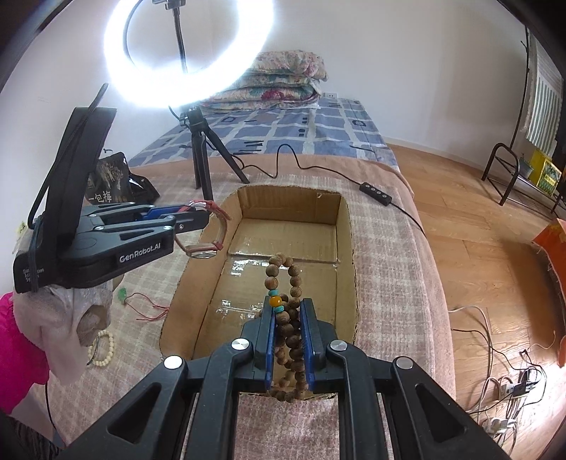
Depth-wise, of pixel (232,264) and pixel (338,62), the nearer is pixel (232,264).
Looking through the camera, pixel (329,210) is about 12.6 inches away.
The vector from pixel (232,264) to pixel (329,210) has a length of 6.4 inches.
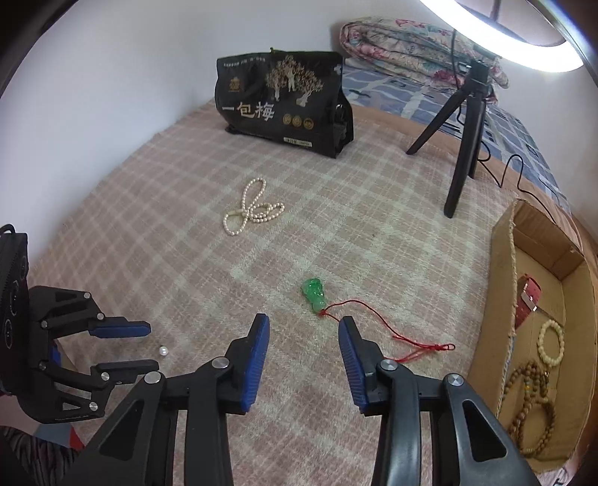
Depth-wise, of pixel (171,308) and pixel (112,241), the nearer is pixel (171,308).
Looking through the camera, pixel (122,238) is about 9.5 inches away.
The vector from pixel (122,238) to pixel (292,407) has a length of 11.3 inches.
